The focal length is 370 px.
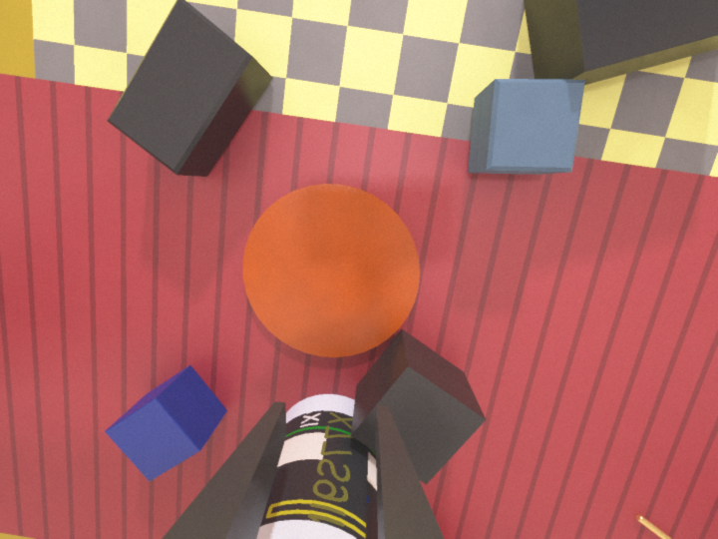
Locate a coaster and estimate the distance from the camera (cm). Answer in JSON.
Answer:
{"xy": [331, 270], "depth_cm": 18.0}

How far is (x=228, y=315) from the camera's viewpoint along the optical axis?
0.192 metres

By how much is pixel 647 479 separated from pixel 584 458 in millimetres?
37

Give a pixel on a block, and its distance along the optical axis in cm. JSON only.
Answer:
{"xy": [418, 403], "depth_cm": 15.3}

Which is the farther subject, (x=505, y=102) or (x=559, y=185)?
(x=559, y=185)

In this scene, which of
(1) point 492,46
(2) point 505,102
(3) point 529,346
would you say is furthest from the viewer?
(3) point 529,346

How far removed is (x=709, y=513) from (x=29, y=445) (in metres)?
0.391

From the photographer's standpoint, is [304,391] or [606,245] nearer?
[606,245]

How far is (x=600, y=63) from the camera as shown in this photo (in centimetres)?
12.4

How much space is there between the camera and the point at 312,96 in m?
0.167

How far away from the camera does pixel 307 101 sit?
0.551 ft

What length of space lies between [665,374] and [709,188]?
9.3cm

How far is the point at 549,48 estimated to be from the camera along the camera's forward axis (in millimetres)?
143

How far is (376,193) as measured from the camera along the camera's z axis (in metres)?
0.175

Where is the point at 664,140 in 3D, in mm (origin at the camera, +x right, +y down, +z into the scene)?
(137, -58, 164)

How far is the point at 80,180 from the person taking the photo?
7.10 inches

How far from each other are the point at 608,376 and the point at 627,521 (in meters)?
0.092

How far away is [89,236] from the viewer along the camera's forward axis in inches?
7.34

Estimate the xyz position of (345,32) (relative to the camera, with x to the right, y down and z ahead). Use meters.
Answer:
(-0.006, -0.104, 0.161)

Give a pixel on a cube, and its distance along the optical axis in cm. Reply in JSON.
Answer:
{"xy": [168, 423], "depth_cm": 17.0}
